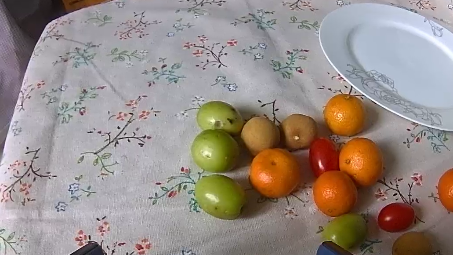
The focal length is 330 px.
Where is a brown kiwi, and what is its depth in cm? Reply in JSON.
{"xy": [299, 129], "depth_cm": 22.3}
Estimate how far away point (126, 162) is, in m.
0.24
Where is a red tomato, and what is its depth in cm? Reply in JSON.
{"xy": [397, 216], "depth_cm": 18.5}
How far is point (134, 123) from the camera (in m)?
0.27
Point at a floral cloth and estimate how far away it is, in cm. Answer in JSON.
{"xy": [99, 165], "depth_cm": 24.4}
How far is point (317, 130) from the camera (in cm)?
22.8
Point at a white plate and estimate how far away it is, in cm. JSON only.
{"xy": [399, 58], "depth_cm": 28.9}
